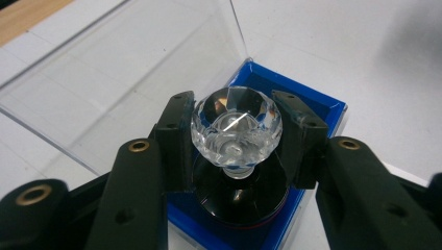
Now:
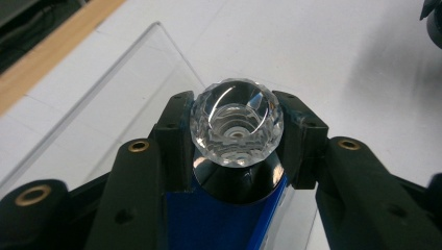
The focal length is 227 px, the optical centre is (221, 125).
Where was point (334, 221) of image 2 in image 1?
on the gripper
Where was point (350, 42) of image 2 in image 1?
[388, 23]
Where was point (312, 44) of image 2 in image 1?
[348, 20]
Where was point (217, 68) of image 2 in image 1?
[247, 30]
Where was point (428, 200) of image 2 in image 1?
on the gripper
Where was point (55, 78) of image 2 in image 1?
[63, 19]
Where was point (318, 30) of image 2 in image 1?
[354, 8]
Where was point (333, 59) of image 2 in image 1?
[370, 37]
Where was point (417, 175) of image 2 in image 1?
out of view
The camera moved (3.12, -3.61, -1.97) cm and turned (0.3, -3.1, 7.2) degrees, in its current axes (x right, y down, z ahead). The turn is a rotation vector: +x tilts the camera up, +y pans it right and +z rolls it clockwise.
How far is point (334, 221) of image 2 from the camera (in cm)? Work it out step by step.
In image 1: it moves with the camera, so can't triangulate
Estimated depth ≈ 7.0 cm
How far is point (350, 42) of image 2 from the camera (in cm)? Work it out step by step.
In image 1: (388, 23)
Lens distortion: small
With the camera's turn undone = (388, 23) rotated by (-0.3, 3.1, -7.2) degrees = (392, -1)
Shift in y = -1 - 42 = -43 px
Pixels from centre = -1 - 125 = -126 px
Depth = (focal length × move down - pixels from centre × move ahead) / shift = (227 × (-3.61) - (-126) × (-1.97)) / (-43) = (-819.47 - 248.22) / (-43) = -1067.69 / (-43) = 24.8 cm
